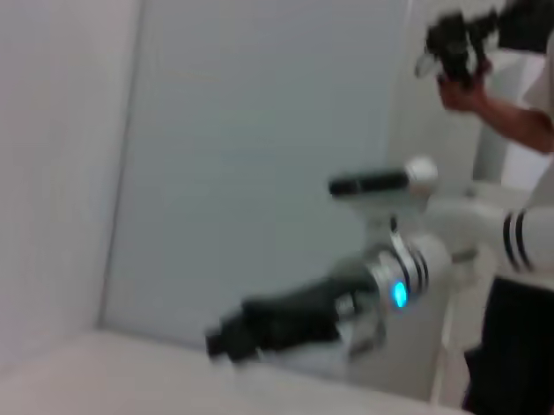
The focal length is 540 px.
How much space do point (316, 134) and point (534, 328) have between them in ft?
1.928

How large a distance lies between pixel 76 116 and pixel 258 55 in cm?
26.6

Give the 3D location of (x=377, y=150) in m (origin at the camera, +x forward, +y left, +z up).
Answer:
(0.762, -0.142, 0.080)

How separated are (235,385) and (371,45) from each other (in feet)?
1.607

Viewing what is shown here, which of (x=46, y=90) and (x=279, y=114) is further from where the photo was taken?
(x=279, y=114)

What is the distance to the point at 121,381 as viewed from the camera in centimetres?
61.8

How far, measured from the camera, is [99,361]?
66.0 centimetres

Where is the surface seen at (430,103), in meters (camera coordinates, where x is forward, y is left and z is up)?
(1.666, -0.470, 0.321)

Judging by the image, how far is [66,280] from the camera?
0.699 meters

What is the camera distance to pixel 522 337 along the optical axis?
40.11 inches

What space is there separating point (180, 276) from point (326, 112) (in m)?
0.320

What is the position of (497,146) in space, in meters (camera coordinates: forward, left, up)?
(2.262, -0.914, 0.255)

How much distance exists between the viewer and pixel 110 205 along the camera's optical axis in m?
0.783

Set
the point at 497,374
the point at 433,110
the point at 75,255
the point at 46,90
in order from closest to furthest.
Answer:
the point at 46,90, the point at 75,255, the point at 497,374, the point at 433,110

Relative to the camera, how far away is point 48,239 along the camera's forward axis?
64.1 cm

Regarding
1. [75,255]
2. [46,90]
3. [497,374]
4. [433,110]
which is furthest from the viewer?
[433,110]

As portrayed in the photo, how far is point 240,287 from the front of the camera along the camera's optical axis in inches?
30.92

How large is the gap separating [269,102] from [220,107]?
0.071 metres

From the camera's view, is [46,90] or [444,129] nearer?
[46,90]

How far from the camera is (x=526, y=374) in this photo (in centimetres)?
101.2

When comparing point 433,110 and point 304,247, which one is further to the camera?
point 433,110

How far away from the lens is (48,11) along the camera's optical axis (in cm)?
57.1

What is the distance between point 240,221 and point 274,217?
1.94 inches
